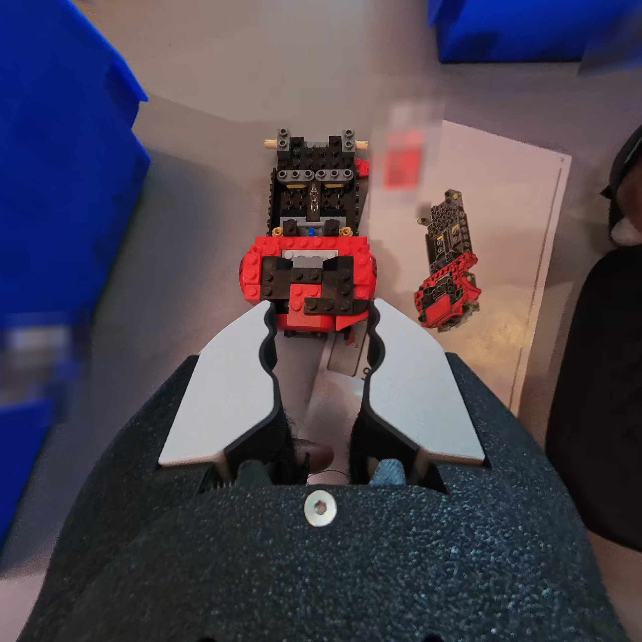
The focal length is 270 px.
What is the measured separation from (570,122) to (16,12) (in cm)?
29.1

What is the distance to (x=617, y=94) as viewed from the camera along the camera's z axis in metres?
0.191

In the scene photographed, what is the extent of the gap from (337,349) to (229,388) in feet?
0.319

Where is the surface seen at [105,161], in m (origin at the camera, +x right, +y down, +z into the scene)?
(-0.108, -0.080, 0.136)

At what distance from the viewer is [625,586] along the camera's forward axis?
16.3 centimetres

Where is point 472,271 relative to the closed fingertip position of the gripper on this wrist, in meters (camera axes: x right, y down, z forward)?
(0.100, -0.023, 0.032)

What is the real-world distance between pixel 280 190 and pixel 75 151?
0.318 feet

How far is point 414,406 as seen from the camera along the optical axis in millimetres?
73

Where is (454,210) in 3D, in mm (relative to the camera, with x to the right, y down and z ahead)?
(89, -74, 179)

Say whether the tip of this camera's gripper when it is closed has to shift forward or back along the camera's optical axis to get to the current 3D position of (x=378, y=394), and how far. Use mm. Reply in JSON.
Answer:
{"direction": "back", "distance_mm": 67}

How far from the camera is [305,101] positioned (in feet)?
0.604

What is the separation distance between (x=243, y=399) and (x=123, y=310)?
141 mm

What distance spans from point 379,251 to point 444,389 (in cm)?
11.8

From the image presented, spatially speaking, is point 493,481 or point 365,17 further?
point 365,17

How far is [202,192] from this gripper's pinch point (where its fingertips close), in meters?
0.113

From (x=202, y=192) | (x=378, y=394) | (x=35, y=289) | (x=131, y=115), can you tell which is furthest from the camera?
(x=202, y=192)

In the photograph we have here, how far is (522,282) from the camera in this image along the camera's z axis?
17.6cm

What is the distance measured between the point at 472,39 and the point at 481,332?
0.188 metres

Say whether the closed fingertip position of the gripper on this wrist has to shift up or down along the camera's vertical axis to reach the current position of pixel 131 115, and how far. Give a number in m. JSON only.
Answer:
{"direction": "up", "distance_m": 0.099}

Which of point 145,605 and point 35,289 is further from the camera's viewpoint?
point 35,289

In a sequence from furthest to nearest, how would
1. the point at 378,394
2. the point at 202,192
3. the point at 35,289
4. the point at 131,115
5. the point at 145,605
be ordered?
1. the point at 202,192
2. the point at 131,115
3. the point at 35,289
4. the point at 378,394
5. the point at 145,605

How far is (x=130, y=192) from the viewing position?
16.0 cm

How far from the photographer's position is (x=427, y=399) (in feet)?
0.247

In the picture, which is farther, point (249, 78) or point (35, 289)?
point (249, 78)

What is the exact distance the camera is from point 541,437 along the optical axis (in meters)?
0.170

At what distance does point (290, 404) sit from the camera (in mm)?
167

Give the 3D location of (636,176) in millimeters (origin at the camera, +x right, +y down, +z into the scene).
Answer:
(137, -63, 117)
